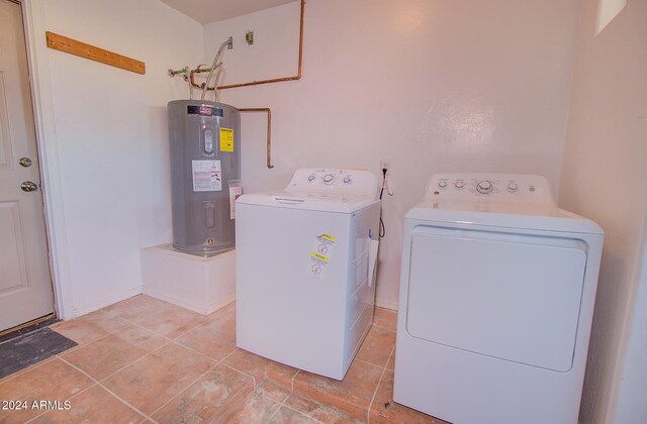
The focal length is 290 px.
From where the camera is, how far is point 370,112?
2047 mm

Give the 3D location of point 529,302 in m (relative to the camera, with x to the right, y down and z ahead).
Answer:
(0.73, 0.32, 1.02)

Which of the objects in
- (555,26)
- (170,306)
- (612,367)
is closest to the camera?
(612,367)

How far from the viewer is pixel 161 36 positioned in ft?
7.50

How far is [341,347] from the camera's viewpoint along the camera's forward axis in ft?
4.39

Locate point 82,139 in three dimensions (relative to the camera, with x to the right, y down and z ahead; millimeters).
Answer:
(-1569, -470, 1881)

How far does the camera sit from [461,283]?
1100mm

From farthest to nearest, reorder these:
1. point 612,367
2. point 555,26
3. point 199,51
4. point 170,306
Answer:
point 199,51
point 170,306
point 555,26
point 612,367

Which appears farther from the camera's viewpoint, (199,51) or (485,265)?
(199,51)

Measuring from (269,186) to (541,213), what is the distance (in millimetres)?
1919

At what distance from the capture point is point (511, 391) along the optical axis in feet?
3.51

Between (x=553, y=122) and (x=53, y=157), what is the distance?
294 cm

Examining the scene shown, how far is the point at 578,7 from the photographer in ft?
5.01

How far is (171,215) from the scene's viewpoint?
2.47 m

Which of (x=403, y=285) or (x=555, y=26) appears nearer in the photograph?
(x=403, y=285)

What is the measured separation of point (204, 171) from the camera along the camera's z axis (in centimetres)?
213

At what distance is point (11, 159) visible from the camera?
1.70m

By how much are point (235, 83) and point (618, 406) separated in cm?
297

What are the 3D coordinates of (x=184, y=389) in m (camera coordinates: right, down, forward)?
(-0.64, 0.82, 1.33)

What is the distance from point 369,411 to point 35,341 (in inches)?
74.4

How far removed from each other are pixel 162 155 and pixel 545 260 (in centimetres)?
258

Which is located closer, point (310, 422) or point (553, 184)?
point (310, 422)

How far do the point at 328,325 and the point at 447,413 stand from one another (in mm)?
588
